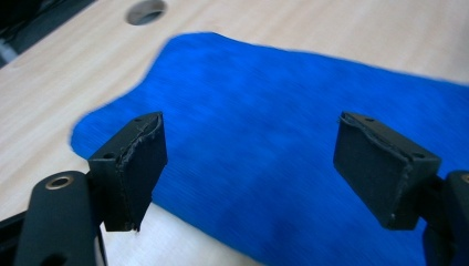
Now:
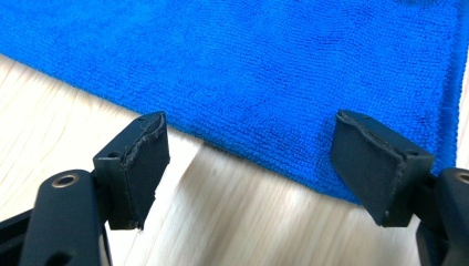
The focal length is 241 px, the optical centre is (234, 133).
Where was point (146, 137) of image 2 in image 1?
on the gripper
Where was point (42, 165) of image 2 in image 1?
out of view
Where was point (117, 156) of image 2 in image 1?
on the gripper
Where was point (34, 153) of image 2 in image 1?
out of view
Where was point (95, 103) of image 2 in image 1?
out of view
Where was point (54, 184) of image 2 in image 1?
on the gripper
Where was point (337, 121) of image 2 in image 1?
on the gripper
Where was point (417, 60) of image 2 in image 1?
out of view
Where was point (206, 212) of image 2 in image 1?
out of view
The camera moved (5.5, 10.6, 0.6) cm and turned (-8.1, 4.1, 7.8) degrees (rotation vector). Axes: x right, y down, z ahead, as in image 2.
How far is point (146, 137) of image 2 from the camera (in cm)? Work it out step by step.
Match in image 1: it moves with the camera, so can't triangulate
Depth: about 8.0 cm
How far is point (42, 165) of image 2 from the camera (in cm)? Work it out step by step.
Match in image 1: out of view, so can't triangulate
Depth: about 12.4 cm
